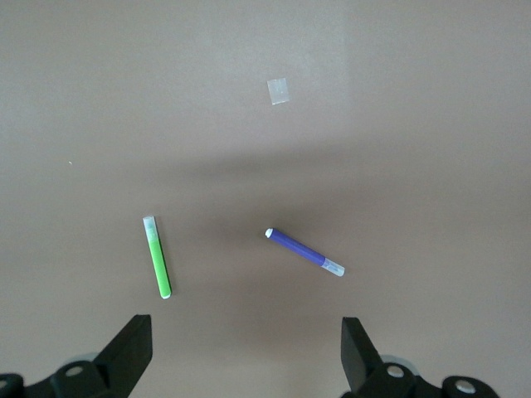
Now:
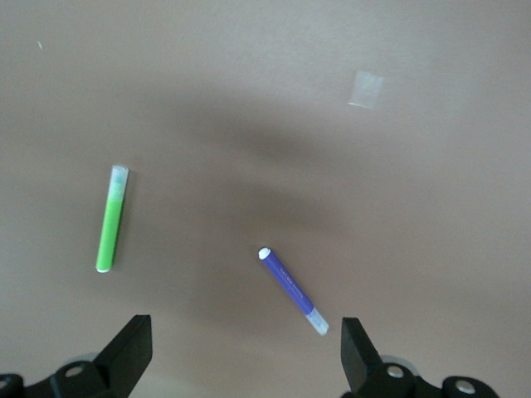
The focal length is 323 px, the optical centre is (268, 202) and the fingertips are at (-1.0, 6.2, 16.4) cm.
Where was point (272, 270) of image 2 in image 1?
[280, 242]
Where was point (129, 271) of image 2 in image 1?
[185, 289]
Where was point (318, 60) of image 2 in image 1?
[238, 87]
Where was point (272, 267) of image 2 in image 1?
[278, 240]
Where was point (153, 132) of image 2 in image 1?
[159, 184]
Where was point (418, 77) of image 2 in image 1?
[307, 66]
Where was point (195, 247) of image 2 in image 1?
[221, 250]
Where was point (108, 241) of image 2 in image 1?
[161, 273]
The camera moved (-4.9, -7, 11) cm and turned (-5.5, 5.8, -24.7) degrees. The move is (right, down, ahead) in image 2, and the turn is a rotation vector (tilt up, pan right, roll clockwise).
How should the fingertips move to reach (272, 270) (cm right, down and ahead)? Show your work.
Same point in image 1: (280, 242)
Lens distortion: small
Without the rotation = (280, 242) rotated by (5.5, -5.8, 24.7) degrees = (237, 206)
Shift in y = 206 - 270 = -64 px
Pixels from centre = 206 - 202 = 4 px
Depth = (focal length × move down - pixels from centre × move ahead) / shift = (323 × (-7) - 4 × 11) / (-64) = (-2261 - 44) / (-64) = -2305 / (-64) = 36.0 cm
Right of the camera = (x - centre x) × depth / focal length = (272 - 268) × 36.0 / 323 = 0.4 cm
Down from the camera = (y - centre y) × depth / focal length = (270 - 202) × 36.0 / 323 = 7.6 cm
From the fingertips = (right, down, depth) - fingertips = (0.4, 7.6, 36.0) - (-1.0, 6.2, 16.4) = (1.4, 1.4, 19.6) cm
Would closing now pinch that exact spot? no
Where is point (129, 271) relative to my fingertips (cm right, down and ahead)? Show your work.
Same point in image 1: (185, 289)
Lens distortion: small
Without the rotation = (185, 289) rotated by (5.5, -5.8, 24.7) degrees = (128, 210)
Shift in y = 210 - 271 = -61 px
Pixels from centre = 210 - 202 = 8 px
Depth = (focal length × move down - pixels from centre × move ahead) / shift = (323 × (-7) - 8 × 11) / (-61) = (-2261 - 88) / (-61) = -2349 / (-61) = 38.5 cm
Right of the camera = (x - centre x) × depth / focal length = (129 - 268) × 38.5 / 323 = -16.6 cm
Down from the camera = (y - centre y) × depth / focal length = (271 - 202) × 38.5 / 323 = 8.2 cm
From the fingertips = (right, down, depth) - fingertips = (-16.6, 8.2, 38.5) - (-1.0, 6.2, 16.4) = (-15.6, 2.0, 22.1) cm
Would closing now pinch that exact spot? no
